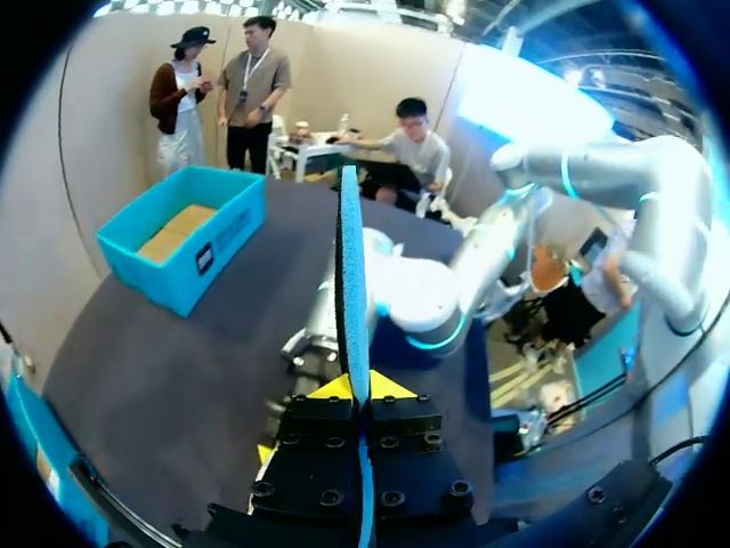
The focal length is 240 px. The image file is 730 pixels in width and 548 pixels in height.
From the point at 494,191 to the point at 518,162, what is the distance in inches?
65.69

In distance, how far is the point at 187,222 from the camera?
56.1cm

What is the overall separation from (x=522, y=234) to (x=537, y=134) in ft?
4.503

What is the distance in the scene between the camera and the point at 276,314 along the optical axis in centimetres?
45.0

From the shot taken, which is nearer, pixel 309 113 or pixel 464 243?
pixel 464 243

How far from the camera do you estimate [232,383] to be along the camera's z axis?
1.088 ft

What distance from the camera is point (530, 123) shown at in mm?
1050

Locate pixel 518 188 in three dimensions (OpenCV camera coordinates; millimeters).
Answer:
(333, -194, 415)

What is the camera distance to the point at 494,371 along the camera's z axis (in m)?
1.407

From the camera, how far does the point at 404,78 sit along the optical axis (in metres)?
1.518

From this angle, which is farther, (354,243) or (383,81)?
(383,81)

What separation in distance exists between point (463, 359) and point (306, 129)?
1.720m

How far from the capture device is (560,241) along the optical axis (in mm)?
1687

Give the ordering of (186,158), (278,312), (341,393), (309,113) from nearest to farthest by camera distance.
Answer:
1. (341,393)
2. (278,312)
3. (186,158)
4. (309,113)

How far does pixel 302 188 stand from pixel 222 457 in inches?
33.34

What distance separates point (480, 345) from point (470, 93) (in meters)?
1.736

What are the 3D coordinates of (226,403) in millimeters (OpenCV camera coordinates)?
(-219, 199, 304)

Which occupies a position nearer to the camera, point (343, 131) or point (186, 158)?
point (186, 158)

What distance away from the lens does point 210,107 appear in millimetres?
1434

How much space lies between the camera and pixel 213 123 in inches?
60.63

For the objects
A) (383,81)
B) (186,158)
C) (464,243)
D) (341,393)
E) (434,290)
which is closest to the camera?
(341,393)

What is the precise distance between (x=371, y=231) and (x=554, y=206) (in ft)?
6.962

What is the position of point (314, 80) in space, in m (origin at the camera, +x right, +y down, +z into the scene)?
(-0.478, -1.935, 1.725)
